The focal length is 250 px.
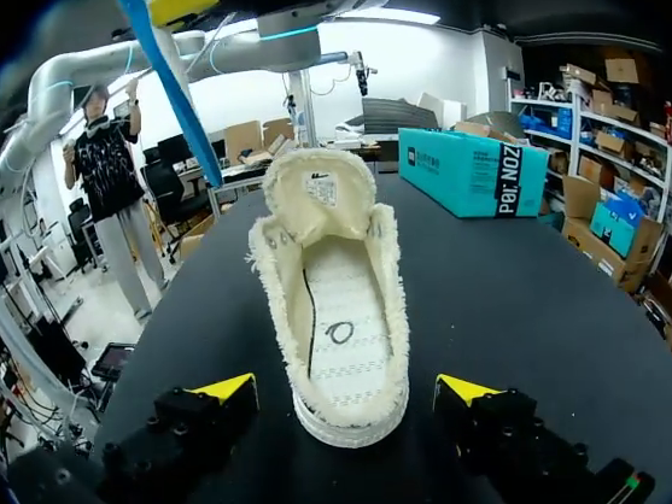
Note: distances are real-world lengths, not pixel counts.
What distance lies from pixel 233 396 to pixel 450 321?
0.199 metres

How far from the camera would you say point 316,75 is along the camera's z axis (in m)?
2.437

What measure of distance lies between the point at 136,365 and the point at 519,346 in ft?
1.233

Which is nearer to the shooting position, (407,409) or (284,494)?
(284,494)

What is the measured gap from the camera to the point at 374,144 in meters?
1.473

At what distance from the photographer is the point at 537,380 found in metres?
0.137

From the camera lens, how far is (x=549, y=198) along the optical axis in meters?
1.919

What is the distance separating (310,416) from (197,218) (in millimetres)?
2457

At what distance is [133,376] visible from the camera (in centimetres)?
17.1

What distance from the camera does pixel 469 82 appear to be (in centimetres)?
258.4

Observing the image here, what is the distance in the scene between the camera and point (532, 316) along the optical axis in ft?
0.652

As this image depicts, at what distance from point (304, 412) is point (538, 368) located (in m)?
0.193

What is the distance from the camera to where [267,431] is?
0.137m

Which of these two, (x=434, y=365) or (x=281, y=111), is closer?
(x=434, y=365)

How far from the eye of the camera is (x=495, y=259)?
0.970ft

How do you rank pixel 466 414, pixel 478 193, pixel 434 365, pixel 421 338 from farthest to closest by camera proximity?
1. pixel 478 193
2. pixel 421 338
3. pixel 434 365
4. pixel 466 414

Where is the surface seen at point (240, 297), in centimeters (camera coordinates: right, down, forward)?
(-10.9, 5.0, 27.3)

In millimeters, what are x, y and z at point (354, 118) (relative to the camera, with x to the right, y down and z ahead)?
(204, -1599, 2729)

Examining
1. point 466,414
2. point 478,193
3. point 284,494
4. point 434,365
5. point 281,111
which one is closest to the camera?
point 466,414

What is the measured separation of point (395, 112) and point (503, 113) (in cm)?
128.1

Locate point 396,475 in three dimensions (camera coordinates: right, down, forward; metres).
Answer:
(0.036, 0.131, 0.103)

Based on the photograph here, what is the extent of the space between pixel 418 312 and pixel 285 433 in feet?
0.520

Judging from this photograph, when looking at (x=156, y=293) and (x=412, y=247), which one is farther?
(x=156, y=293)
